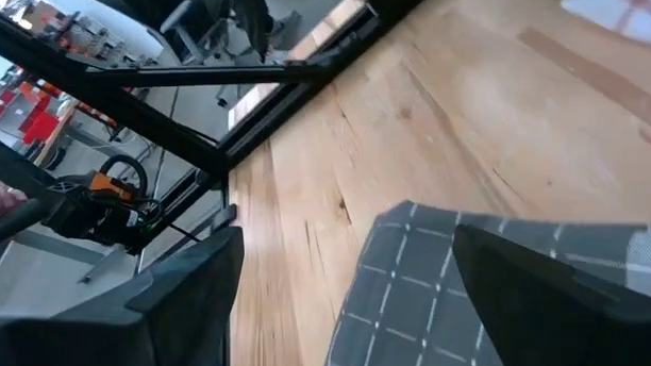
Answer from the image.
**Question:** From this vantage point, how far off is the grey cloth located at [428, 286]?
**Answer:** Roughly 227 millimetres.

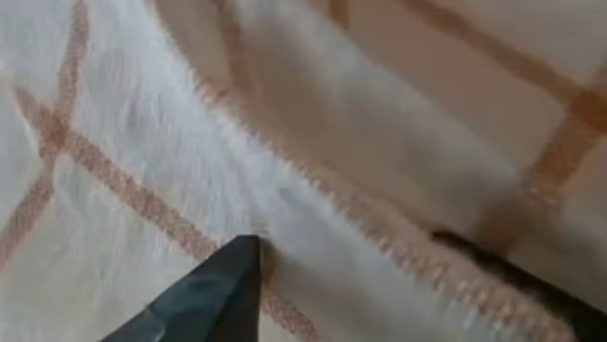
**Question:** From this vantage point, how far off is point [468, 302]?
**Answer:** Roughly 81 millimetres.

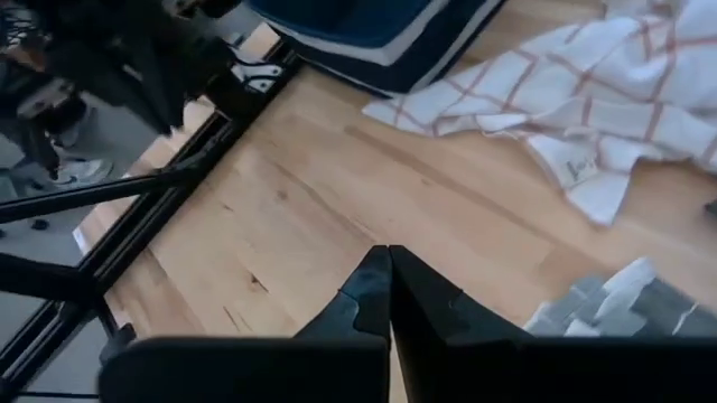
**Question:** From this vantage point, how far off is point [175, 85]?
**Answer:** Roughly 247 millimetres.

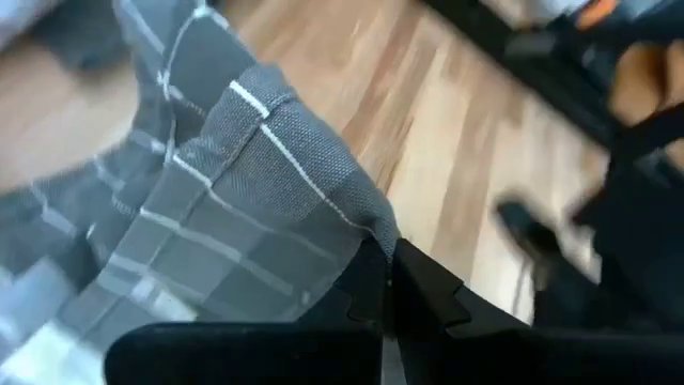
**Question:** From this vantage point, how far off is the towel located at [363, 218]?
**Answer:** Roughly 102 millimetres.

